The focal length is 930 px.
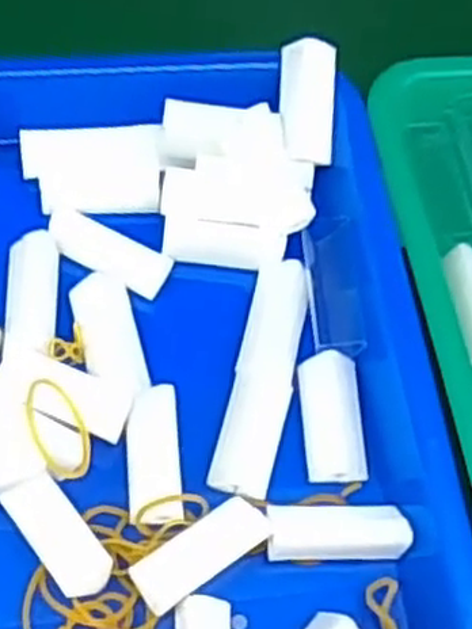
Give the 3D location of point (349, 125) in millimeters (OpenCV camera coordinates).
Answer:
(44, -73, 374)

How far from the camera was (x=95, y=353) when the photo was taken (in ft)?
1.09

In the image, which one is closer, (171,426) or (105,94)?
(171,426)

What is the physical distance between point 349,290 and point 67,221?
4.23 inches

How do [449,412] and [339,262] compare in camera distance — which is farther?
[339,262]

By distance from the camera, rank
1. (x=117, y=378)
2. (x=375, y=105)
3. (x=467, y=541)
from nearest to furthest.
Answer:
(x=467, y=541) → (x=117, y=378) → (x=375, y=105)

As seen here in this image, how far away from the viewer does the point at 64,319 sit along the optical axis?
0.34 meters

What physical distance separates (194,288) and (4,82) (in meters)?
0.11

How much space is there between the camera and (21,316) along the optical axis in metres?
0.33

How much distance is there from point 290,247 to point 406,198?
1.90 inches

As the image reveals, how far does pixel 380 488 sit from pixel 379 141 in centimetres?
13.6

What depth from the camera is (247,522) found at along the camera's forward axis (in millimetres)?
303

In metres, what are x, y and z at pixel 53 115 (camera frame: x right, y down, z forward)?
(-0.073, -0.079, 0.379)

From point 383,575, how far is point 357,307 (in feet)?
0.32

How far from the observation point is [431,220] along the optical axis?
0.36 m

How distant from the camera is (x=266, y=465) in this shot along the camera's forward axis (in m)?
0.32

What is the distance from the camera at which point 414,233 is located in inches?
13.83

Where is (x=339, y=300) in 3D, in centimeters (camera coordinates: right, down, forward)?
(3.9, -0.5, 34.9)

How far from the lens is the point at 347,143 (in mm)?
371

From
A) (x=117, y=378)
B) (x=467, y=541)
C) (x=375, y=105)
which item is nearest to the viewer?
(x=467, y=541)

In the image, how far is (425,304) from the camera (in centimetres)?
33.8

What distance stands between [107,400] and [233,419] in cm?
4.5
